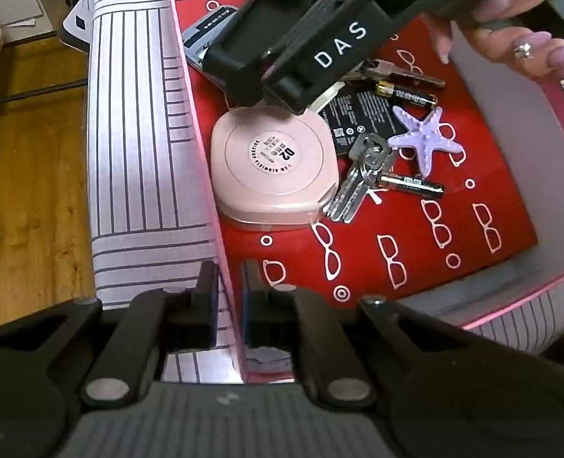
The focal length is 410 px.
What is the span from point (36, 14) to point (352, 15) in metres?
1.247

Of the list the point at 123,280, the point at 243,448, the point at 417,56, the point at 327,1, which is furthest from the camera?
the point at 417,56

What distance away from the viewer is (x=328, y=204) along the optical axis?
24.0cm

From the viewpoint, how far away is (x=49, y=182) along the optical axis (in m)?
0.912

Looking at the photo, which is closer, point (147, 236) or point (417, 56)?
point (147, 236)

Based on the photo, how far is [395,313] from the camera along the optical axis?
0.285 ft

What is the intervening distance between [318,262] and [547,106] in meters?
0.168

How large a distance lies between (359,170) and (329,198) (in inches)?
1.42

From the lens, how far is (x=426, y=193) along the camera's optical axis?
0.248 meters

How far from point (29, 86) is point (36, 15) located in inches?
9.11

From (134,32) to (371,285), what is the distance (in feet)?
0.847

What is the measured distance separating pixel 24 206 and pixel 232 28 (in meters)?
0.916

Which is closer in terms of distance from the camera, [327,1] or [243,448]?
[243,448]

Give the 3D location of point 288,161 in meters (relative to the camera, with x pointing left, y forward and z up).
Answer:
(-0.004, 0.229, 0.038)

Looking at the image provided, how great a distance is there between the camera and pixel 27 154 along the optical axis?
3.039 ft

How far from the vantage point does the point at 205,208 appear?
0.251 m

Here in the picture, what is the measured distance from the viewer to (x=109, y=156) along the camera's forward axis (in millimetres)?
253

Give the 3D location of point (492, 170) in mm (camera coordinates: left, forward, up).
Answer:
(-145, 254, 35)

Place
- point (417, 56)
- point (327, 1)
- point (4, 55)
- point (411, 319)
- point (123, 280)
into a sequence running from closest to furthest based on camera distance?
1. point (411, 319)
2. point (327, 1)
3. point (123, 280)
4. point (417, 56)
5. point (4, 55)

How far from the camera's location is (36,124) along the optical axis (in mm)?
951

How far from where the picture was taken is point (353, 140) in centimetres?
26.2

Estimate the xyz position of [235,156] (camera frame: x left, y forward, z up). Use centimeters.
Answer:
(2.6, 22.8, 4.1)

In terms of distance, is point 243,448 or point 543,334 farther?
point 543,334
